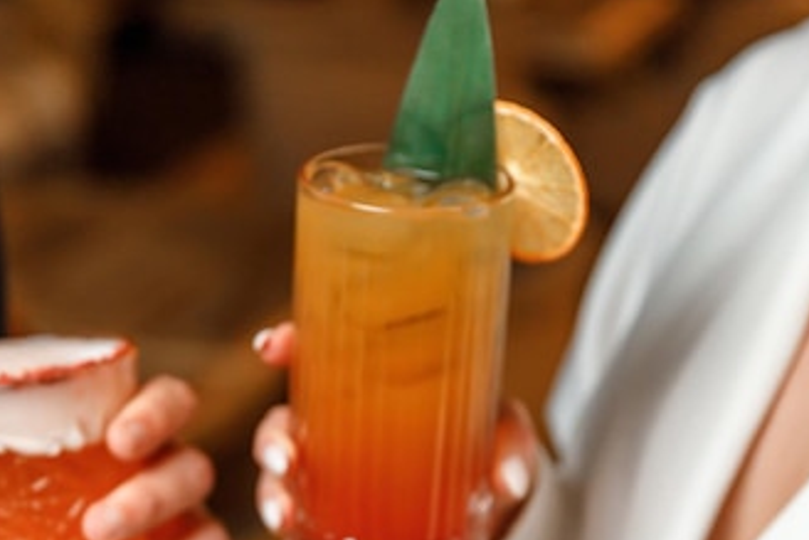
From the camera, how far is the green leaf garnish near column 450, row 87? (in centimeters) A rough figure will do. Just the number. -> 102
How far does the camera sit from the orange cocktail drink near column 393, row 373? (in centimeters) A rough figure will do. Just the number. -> 105
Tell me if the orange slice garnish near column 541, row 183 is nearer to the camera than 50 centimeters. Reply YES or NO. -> NO
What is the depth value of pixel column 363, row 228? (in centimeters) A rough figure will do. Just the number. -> 103
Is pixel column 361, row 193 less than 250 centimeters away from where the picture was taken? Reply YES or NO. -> YES
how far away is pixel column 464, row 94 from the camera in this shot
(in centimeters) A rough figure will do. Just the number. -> 102
